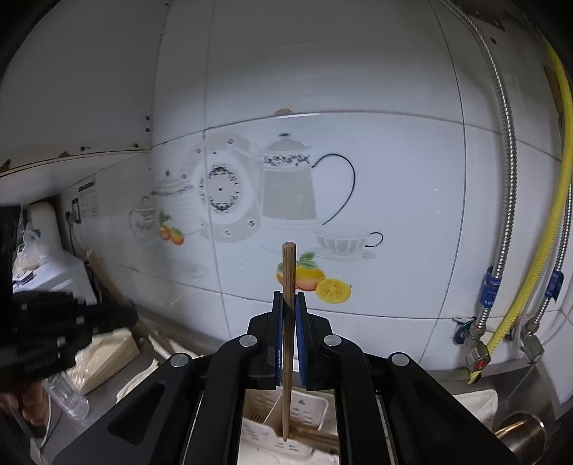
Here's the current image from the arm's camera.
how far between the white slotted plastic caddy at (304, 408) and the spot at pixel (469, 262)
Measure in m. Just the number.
0.291
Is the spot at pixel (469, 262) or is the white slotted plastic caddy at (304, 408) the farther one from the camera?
white slotted plastic caddy at (304, 408)
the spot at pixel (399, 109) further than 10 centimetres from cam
yes
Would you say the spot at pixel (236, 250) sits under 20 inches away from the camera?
yes
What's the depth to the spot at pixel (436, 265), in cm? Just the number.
22.0
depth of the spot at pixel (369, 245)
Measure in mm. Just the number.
242
